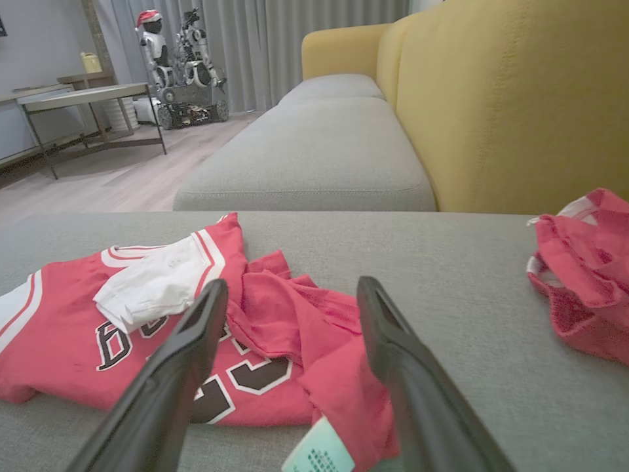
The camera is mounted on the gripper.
Q1. What's the camera's distance to the tag at (320, 453), in metres?
A1. Roughly 0.132 m.

Q2. Is the point at (0, 60) in front of the point at (259, 74), as seen from the camera? Return a boolean.
A2. True

Q3. More than 1.6 m between the camera and the point at (37, 25)? Return a boolean.
A3. True

Q4. Now find how far the tag at (320, 453) is from the point at (215, 237). I need it in metres.
A4. Roughly 0.255 m.

Q5. How far away does the point at (538, 105) sit from the point where this was shot, in metres?
A5. Roughly 0.490 m.

